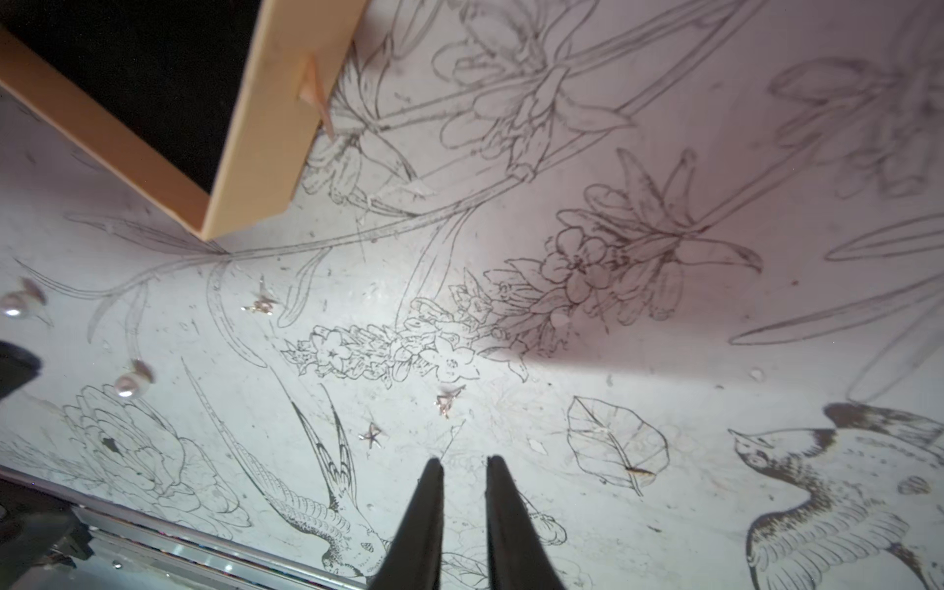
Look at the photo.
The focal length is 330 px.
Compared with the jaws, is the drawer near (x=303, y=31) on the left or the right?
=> left
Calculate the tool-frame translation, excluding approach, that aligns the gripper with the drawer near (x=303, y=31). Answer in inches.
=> left by 1.4; up by 4.0
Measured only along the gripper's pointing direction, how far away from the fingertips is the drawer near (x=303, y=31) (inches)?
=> 0.9
